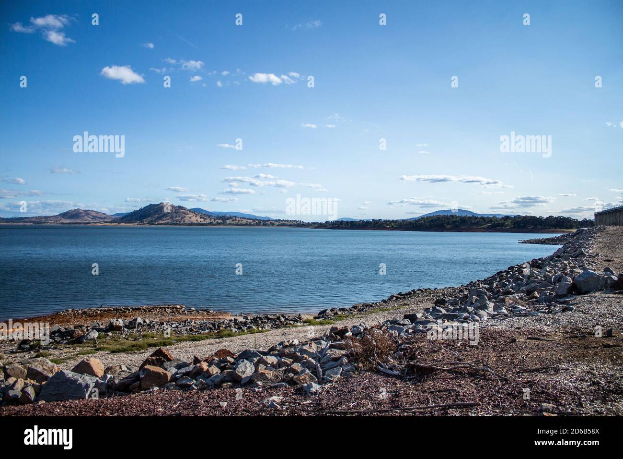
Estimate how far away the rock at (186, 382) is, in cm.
789.5
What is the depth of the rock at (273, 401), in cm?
620.7
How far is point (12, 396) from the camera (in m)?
7.629
